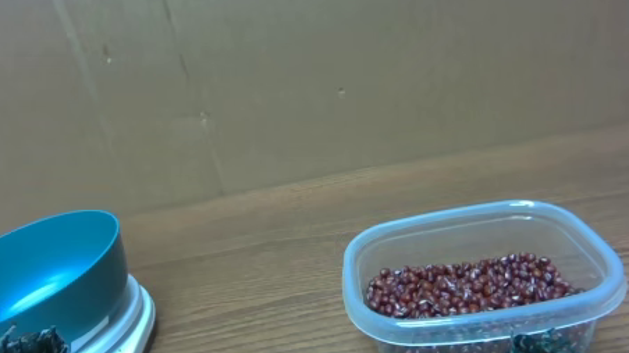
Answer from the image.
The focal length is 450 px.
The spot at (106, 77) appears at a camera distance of 58.8cm.
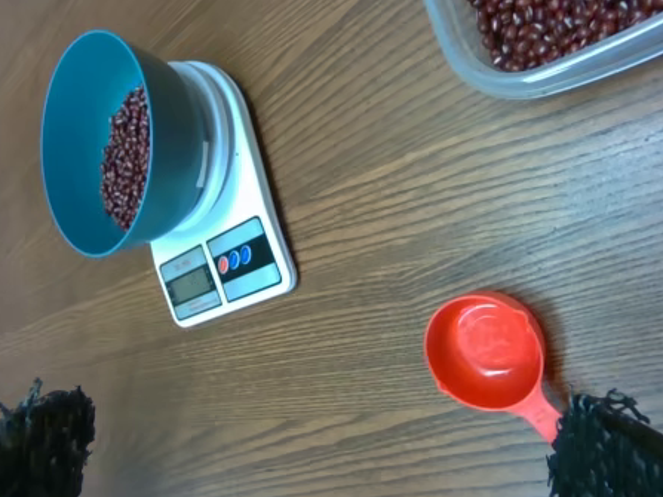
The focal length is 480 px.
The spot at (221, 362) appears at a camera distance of 43.7cm.
